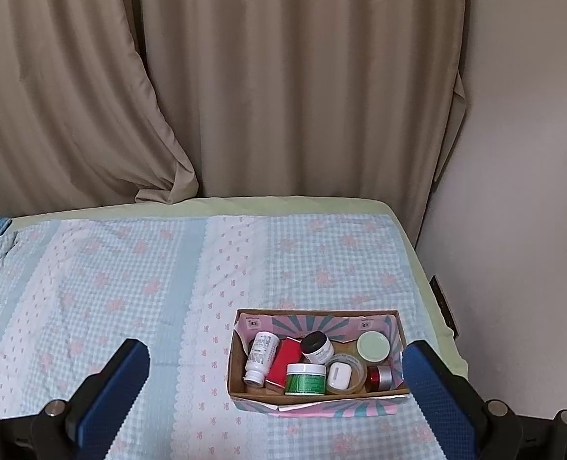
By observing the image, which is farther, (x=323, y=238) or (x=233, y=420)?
(x=323, y=238)

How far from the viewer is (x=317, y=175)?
996 millimetres

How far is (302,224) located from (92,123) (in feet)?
2.485

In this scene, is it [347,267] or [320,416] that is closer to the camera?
[320,416]

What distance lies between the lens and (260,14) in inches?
25.46

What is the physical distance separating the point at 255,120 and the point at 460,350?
36.46 inches

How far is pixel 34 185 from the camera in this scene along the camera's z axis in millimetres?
948

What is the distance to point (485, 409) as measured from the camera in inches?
2.31

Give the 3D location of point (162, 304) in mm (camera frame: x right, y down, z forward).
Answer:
(-282, 172, 644)

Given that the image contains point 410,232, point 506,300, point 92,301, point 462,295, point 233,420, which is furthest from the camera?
point 410,232

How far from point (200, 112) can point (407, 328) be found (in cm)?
79.8

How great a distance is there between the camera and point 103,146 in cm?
84.3

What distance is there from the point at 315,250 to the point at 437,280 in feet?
1.545

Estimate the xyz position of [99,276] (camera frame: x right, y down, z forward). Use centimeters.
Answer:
(-49.9, 11.6, 69.9)

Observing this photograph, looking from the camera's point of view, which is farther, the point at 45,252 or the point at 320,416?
the point at 45,252

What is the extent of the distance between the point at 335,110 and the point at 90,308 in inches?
34.10

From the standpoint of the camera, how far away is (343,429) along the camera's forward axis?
43.3 centimetres

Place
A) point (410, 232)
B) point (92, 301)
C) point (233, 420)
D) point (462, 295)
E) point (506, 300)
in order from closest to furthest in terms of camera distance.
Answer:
1. point (233, 420)
2. point (506, 300)
3. point (92, 301)
4. point (462, 295)
5. point (410, 232)

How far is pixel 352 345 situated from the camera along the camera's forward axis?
559mm

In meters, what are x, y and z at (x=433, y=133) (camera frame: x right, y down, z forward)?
(0.437, -0.292, 0.770)

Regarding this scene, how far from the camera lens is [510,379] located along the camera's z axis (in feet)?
1.617

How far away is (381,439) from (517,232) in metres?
0.524

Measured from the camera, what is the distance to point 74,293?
65.0cm
